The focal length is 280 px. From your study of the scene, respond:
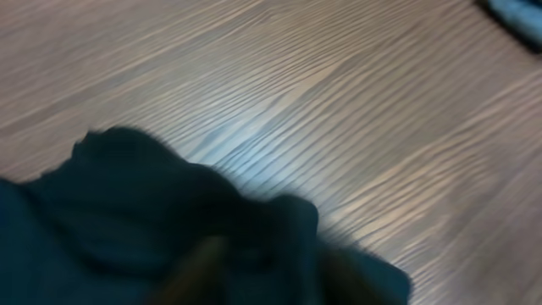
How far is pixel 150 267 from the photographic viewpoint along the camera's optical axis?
22.3cm

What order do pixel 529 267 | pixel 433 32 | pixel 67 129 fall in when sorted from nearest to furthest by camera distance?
pixel 67 129
pixel 529 267
pixel 433 32

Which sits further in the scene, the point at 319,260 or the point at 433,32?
the point at 433,32

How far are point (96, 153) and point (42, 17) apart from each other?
0.486 ft

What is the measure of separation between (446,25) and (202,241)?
0.361 metres

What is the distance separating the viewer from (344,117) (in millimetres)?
279

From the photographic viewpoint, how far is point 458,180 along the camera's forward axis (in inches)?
11.03

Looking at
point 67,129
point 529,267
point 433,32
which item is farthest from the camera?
point 433,32

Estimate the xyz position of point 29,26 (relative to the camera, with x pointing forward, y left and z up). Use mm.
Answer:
(256, 228, 119)

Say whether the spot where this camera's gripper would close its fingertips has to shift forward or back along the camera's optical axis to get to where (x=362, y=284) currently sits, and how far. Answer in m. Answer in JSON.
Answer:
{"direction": "back", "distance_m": 0.033}

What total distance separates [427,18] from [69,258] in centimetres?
43.5

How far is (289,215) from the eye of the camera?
24.6cm

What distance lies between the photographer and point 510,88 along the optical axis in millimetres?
315

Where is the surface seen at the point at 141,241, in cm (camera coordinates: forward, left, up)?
(22.5, 10.8, -7.3)

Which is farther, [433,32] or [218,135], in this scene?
[433,32]

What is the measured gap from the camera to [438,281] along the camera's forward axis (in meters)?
0.254

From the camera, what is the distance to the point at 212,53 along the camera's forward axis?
27.5 cm

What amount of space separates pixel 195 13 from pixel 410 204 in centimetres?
28.9

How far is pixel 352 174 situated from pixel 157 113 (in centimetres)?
19.3

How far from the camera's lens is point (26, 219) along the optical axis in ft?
0.711

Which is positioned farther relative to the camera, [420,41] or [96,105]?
[420,41]

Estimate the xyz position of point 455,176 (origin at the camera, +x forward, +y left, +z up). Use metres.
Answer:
(0.281, -0.189, -0.024)

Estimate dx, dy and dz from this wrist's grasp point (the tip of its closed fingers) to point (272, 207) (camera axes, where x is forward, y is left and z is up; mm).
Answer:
(151, -1, -15)

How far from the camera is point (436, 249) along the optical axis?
261 mm

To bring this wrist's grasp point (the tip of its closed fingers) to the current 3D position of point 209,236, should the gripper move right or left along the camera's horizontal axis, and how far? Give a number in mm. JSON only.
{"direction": "left", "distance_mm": 52}

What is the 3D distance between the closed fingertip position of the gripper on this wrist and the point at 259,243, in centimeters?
15.1

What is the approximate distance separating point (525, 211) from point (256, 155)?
0.285 metres
